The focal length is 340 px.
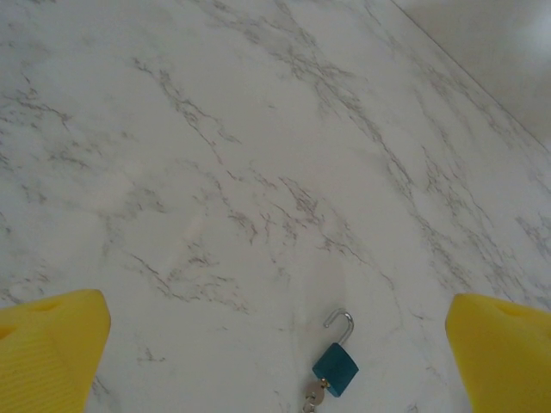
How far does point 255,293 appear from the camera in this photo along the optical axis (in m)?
0.23

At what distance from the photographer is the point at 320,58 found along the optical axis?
338 mm

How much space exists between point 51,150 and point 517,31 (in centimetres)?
50.3

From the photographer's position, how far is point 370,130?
0.34 metres

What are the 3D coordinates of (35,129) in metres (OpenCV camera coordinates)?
(-0.145, -0.046, 0.203)

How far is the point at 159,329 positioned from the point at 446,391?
23.5cm

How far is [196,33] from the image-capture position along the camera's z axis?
281 millimetres

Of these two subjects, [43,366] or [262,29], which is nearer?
[43,366]

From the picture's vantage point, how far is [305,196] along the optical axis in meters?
0.27

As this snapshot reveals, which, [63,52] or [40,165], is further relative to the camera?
[63,52]

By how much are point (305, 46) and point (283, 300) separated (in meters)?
0.25

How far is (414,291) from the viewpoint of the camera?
0.959 feet

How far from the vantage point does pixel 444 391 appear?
0.890ft

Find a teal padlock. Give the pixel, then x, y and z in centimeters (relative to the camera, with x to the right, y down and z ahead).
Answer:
(336, 368), at (4.2, 11.1, 22.7)

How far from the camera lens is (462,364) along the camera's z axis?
89 millimetres

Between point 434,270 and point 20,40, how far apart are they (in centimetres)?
36.7

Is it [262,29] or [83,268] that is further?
[262,29]

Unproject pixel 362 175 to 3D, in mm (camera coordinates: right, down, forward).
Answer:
(81, -28, 310)
